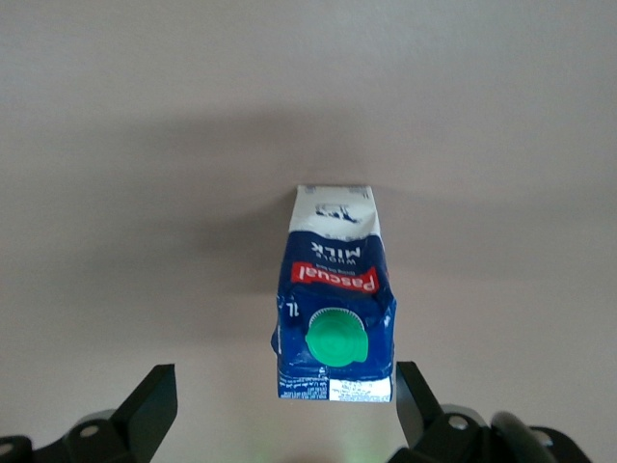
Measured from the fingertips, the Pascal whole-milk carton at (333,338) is 5.1 cm away.
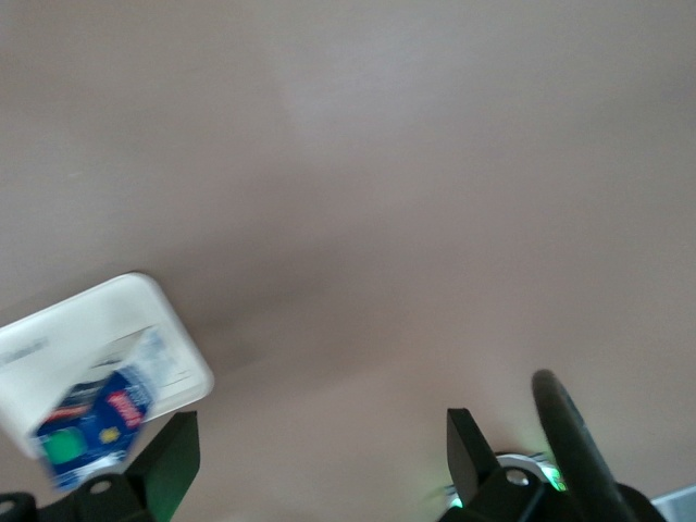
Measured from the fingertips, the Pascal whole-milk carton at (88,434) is 37.8 cm away.
